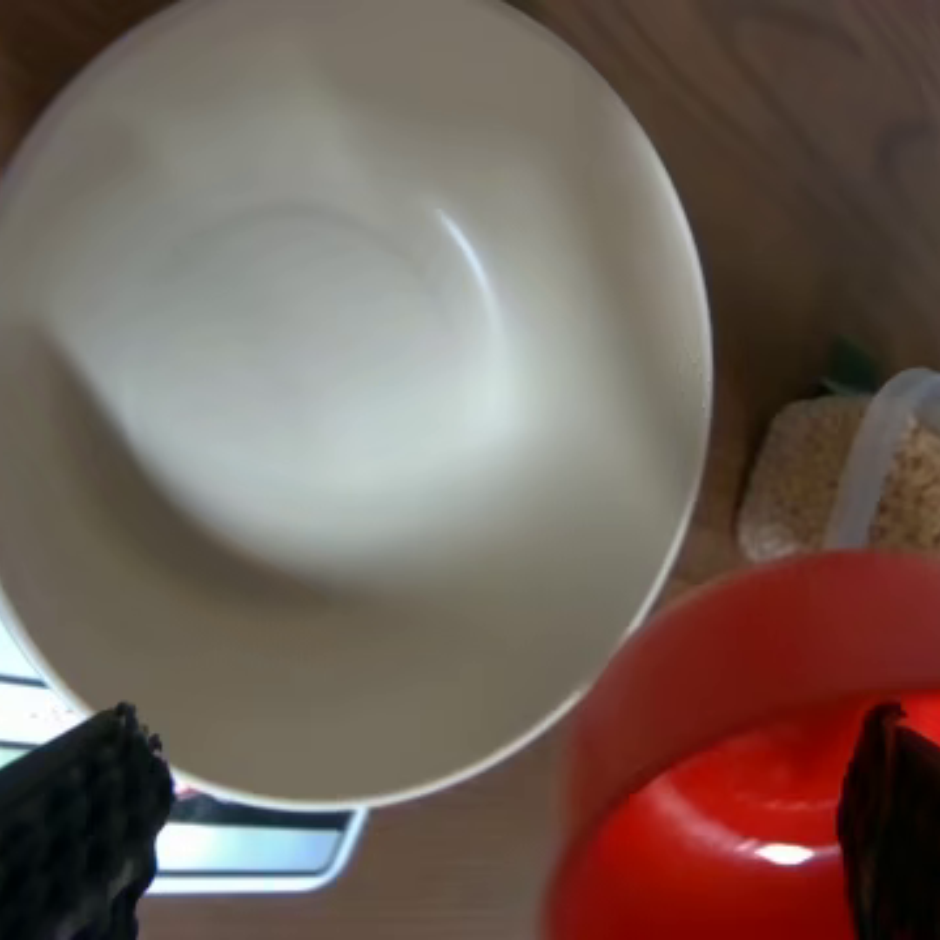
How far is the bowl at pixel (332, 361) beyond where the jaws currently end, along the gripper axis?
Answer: 14.5 cm
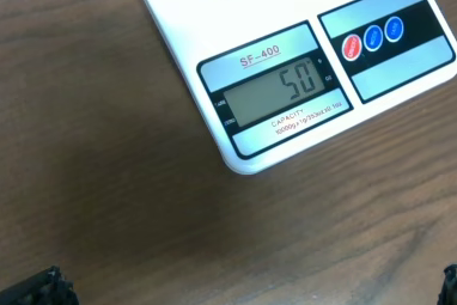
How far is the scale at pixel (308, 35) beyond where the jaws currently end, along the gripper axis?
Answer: 14.7 cm
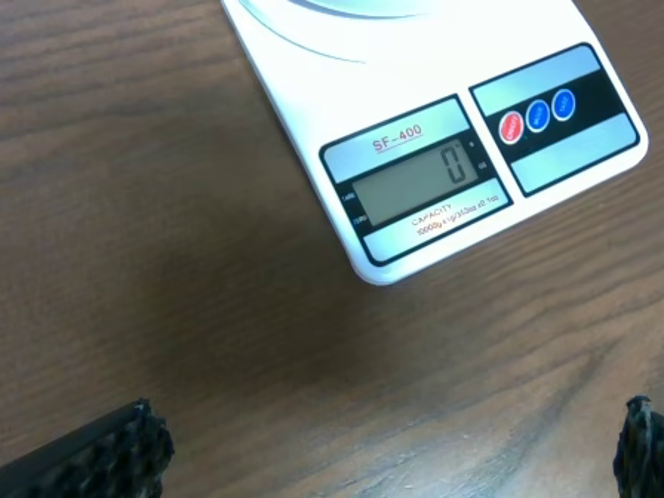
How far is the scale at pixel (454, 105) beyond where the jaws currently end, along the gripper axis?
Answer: 14.9 cm
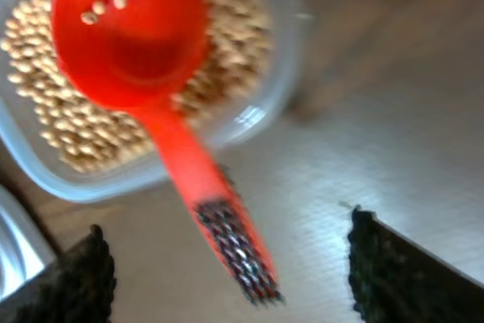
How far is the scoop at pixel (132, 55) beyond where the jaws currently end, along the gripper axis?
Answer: 8.1 cm
